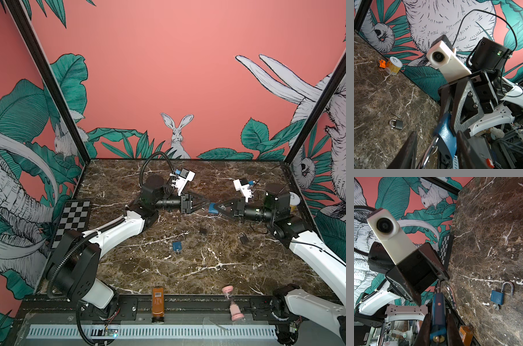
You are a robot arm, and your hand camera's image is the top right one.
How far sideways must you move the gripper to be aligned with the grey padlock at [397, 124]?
left 14.2 cm
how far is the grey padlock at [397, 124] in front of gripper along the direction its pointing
about 19.5 cm
